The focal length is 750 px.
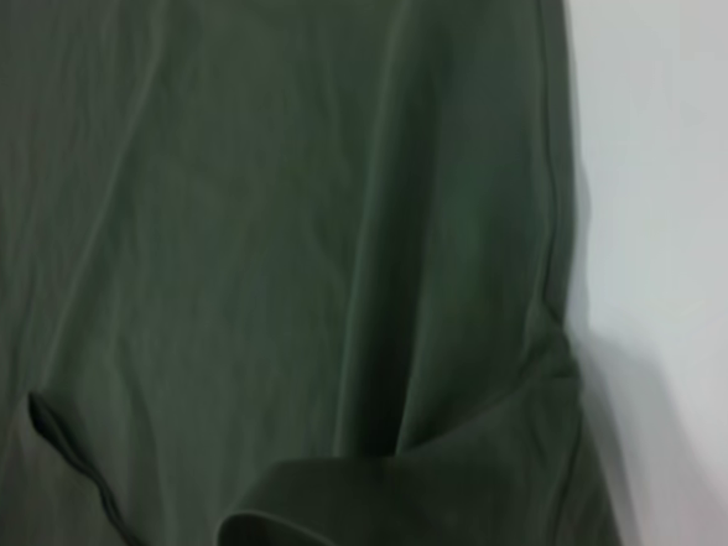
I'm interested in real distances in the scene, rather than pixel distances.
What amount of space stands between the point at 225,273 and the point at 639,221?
19.4 cm

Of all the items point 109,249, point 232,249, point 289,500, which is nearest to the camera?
point 289,500

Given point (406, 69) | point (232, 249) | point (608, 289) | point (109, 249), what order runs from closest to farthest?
point (608, 289) < point (406, 69) < point (232, 249) < point (109, 249)

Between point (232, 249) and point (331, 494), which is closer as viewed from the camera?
point (331, 494)

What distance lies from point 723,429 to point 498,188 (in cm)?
11.2

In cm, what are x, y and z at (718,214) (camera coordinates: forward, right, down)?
(24.0, 11.3, -1.8)

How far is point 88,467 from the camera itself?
39.9 centimetres

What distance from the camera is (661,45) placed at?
0.854ft

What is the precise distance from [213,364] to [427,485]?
14.6 centimetres

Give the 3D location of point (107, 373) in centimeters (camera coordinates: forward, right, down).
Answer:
(40.2, -13.7, 5.3)

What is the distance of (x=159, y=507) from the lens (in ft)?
1.20

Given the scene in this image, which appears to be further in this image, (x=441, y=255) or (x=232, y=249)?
(x=232, y=249)

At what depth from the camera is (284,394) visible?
1.075 ft

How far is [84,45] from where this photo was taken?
0.47 meters

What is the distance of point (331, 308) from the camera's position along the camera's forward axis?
32.0cm

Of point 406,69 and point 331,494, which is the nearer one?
point 331,494

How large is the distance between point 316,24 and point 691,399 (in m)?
0.23

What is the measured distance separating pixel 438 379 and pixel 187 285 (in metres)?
0.16

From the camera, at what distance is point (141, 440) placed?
1.242 feet

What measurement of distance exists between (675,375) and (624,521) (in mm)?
50

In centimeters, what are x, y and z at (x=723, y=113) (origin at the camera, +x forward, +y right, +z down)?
(24.4, 11.6, -5.2)

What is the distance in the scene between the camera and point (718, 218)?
0.786 ft

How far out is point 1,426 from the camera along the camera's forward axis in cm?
44.9
